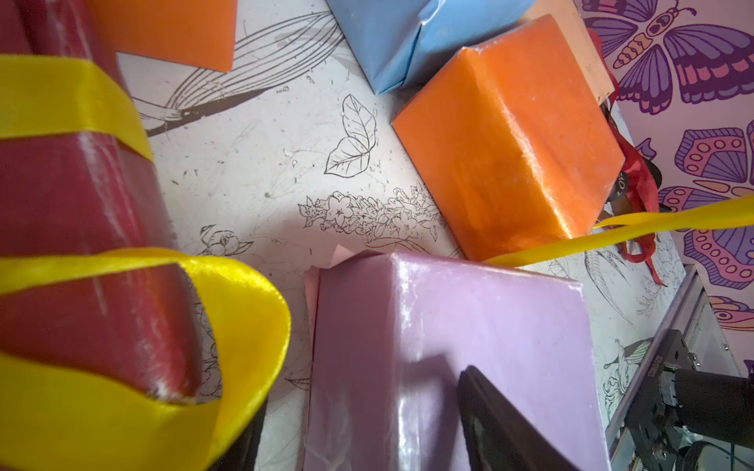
How much do the fingers need to go left or right to get in line with the yellow ribbon near column 59, row 95 in inches? Count right as positive. Answer: -2.9
To get the tool pointing straight at the light blue box near column 404, row 36, which way do I go and by how much in inches? Positive means right and up. Answer: (+1.0, +4.5)
How far is the yellow ribbon near column 59, row 95 in front of your fingers, counting only the gripper's forward direction in inches? Answer: 0.4
Distance of the lilac box near column 417, row 316 from the gripper fingertips in inches? Answer: 1.2
Would the light blue box near column 404, row 36 remain out ahead of the end effector after it moves 10 inches forward? True or false? Answer: false
Up-down offset from the TCP line to the yellow ribbon near column 59, row 95, per the wrist camera in inches? Positive means up. Answer: +3.4
